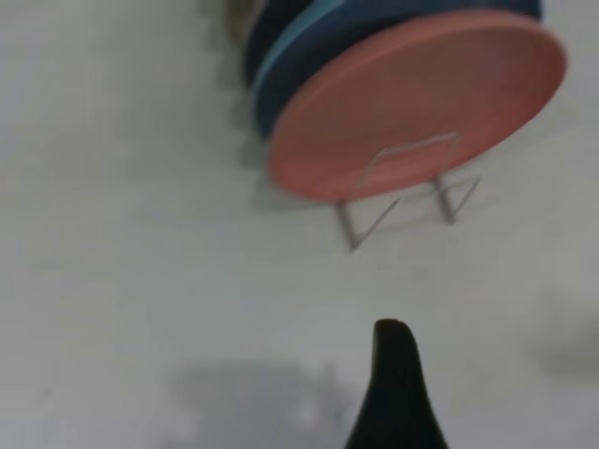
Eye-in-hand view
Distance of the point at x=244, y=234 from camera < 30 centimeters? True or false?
false
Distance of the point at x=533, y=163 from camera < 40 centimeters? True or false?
false
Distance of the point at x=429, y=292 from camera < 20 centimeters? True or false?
false
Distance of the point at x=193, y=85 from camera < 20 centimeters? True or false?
false
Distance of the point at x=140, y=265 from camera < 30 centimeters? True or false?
false
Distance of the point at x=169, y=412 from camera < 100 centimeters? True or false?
true
